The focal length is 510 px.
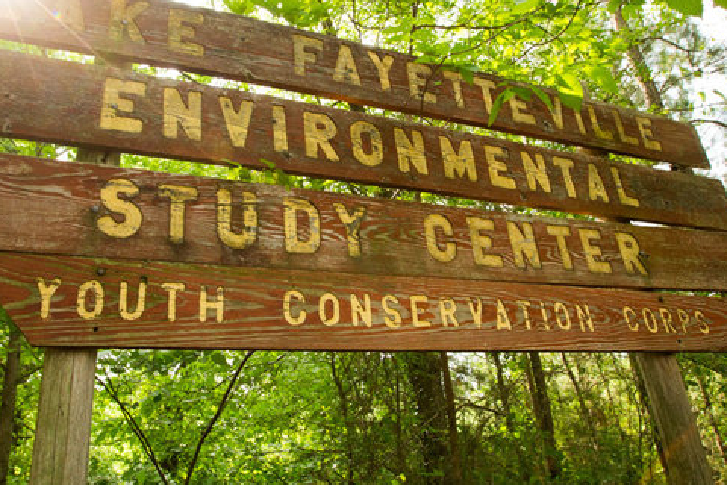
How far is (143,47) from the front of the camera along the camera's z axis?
6.89ft

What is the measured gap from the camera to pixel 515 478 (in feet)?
11.8

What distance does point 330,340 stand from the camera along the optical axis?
1972mm

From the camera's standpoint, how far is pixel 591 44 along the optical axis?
402 centimetres

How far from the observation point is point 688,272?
3.20 m

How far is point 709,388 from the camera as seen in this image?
5.15 meters

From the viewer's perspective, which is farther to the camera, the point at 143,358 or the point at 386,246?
the point at 143,358

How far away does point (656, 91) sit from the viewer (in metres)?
8.96

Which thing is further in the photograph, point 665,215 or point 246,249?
point 665,215

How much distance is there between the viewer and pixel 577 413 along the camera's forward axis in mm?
4491

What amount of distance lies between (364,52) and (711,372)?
14.5 ft

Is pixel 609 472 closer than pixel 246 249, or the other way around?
pixel 246 249

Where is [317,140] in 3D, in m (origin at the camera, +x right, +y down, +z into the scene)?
(-0.23, -0.48, 2.35)

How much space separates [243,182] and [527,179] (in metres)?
1.64

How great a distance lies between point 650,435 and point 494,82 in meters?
3.24

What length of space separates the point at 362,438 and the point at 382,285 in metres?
1.77

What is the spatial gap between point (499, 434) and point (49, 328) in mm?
3166

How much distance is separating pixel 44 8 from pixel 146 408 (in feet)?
8.61

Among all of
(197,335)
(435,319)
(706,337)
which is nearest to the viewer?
(197,335)

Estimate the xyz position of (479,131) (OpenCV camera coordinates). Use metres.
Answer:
(1.14, -1.16, 5.38)

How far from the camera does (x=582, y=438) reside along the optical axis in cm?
428

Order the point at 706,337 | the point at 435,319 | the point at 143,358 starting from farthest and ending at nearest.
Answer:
the point at 143,358 → the point at 706,337 → the point at 435,319

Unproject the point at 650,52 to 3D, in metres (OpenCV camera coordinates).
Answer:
(5.17, -3.53, 9.97)
